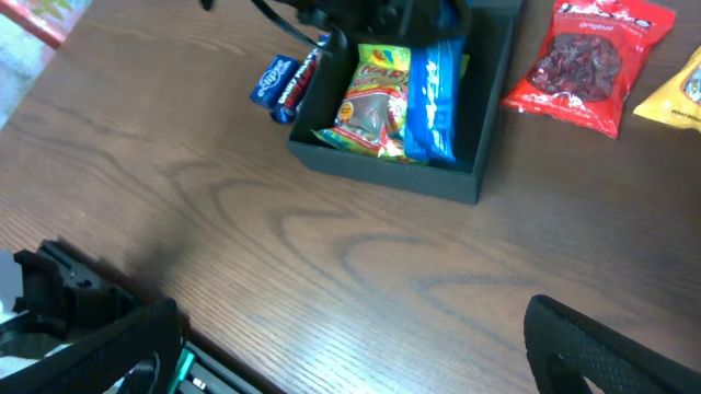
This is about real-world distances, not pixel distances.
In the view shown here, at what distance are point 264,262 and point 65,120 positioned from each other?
0.542m

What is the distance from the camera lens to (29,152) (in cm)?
66.7

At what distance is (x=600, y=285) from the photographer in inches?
12.42

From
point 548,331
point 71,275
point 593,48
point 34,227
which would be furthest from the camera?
point 34,227

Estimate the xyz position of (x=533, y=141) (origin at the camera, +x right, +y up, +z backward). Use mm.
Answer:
(200, 57, -378)

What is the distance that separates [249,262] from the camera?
437 mm

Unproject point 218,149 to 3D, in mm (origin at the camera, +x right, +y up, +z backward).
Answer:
(-187, 67, -516)

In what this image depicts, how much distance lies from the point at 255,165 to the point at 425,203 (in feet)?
0.771

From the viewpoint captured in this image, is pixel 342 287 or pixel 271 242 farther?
pixel 271 242

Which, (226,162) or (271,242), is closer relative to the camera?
(271,242)

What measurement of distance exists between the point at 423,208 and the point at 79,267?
1.542ft

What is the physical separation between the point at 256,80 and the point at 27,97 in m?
0.569

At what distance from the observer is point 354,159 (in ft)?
1.165

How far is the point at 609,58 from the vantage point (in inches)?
13.91

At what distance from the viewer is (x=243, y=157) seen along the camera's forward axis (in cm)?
49.6

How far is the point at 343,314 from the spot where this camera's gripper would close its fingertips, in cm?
29.9

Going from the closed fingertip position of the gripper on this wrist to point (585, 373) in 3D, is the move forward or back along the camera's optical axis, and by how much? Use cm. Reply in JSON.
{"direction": "back", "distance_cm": 2.3}

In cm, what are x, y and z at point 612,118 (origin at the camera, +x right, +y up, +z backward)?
(25.4, 7.3, -33.7)

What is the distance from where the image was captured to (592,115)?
0.341m

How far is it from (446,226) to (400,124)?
0.126m

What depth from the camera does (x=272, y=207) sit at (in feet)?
1.486

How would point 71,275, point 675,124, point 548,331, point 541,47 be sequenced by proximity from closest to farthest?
point 548,331 < point 675,124 < point 541,47 < point 71,275

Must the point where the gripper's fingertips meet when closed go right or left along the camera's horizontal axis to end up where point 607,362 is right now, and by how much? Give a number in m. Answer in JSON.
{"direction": "right", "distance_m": 0.049}

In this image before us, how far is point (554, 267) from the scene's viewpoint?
13.06 inches

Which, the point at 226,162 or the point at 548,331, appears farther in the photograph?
the point at 226,162

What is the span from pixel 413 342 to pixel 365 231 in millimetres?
125

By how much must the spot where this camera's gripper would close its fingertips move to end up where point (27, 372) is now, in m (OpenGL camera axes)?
(-0.053, 0.005, 0.036)
